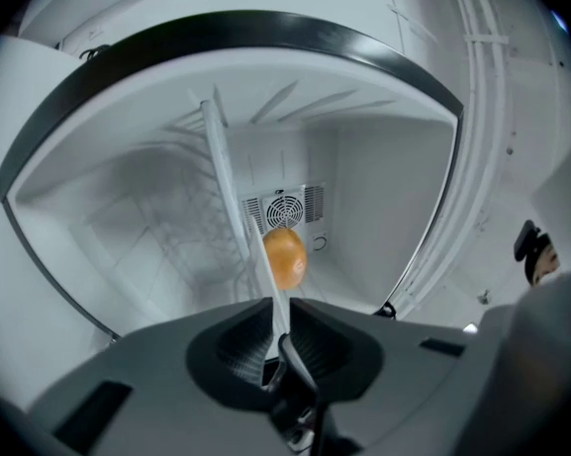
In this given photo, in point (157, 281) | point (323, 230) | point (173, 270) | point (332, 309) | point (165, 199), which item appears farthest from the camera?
point (323, 230)

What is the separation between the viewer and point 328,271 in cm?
38.4

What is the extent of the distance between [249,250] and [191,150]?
0.197 m

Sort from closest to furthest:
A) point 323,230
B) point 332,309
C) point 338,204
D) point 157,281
1. point 332,309
2. point 157,281
3. point 338,204
4. point 323,230

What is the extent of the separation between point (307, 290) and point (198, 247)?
0.878 ft

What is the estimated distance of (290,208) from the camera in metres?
0.309

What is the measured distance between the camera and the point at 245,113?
0.117 m

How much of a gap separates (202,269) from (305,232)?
0.266 m

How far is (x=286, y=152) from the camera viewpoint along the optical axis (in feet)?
0.837

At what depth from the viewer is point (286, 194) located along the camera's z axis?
0.295 m

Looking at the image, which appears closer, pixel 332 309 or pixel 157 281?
pixel 332 309

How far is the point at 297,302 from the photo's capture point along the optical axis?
98 millimetres

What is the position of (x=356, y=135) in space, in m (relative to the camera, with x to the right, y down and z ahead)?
(0.126, -0.164, 0.223)

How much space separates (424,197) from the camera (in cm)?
15.4

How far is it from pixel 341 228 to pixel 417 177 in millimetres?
213

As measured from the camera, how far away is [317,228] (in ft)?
1.226

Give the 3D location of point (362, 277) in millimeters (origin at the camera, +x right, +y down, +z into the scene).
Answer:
(177, 114, 312)

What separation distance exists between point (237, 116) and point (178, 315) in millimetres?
326

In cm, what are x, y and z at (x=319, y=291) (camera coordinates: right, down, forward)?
(8.1, 15.3, 34.0)

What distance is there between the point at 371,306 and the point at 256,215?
12.83 inches

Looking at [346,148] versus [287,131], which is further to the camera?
[346,148]

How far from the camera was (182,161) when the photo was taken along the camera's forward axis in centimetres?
20.4

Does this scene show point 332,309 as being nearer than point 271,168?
Yes
